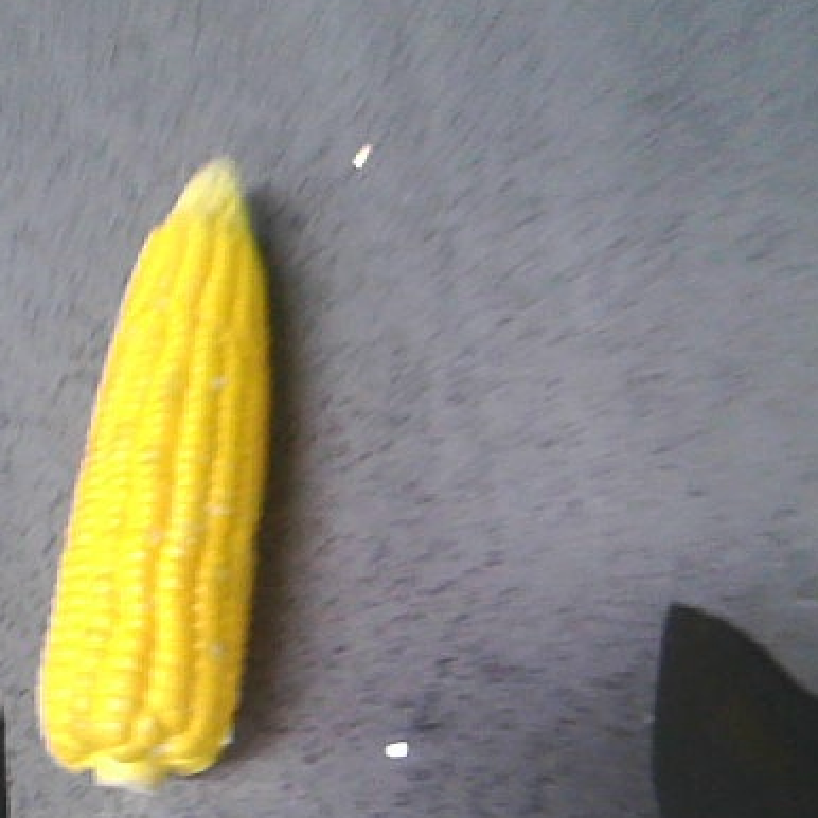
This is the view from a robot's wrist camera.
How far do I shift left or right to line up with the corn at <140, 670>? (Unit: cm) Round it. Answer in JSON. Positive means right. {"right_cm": -4}
